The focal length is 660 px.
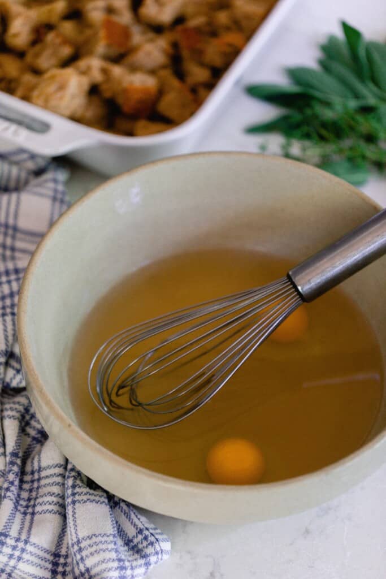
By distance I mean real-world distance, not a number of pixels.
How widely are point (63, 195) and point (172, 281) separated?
201mm

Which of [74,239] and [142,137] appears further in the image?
[142,137]

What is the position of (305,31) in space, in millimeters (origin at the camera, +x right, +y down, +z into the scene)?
(174, -399, 1015)

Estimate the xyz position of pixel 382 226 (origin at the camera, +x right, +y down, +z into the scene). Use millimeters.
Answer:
(146, -49, 506)

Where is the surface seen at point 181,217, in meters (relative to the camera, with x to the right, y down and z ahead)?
(-0.01, -0.07, 0.65)

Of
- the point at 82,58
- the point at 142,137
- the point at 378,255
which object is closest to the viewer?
the point at 378,255

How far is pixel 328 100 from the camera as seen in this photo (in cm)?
86

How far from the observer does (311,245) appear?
2.11 ft

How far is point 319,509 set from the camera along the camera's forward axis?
55 centimetres

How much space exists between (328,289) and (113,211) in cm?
21

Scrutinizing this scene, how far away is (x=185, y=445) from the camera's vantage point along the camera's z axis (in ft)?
1.78

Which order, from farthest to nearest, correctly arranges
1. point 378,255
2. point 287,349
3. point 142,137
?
1. point 142,137
2. point 287,349
3. point 378,255

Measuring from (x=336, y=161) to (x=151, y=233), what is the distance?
0.29m

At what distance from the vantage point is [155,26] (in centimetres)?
93

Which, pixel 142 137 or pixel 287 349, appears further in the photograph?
pixel 142 137

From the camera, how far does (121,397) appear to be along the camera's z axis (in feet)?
1.92

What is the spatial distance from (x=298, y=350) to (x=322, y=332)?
0.03m

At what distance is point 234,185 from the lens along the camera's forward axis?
63cm

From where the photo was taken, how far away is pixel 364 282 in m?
0.61

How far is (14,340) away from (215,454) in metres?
0.23

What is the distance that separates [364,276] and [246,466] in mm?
211

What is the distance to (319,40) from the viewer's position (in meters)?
1.00
